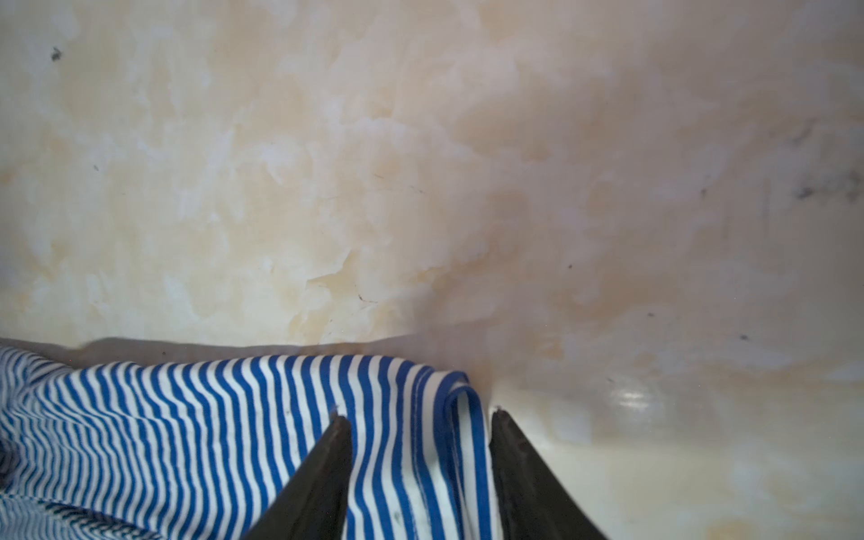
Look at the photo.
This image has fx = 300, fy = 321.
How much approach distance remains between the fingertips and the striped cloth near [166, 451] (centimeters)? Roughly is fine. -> ~4 cm.
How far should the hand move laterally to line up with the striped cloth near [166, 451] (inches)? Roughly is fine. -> Left 5 in.
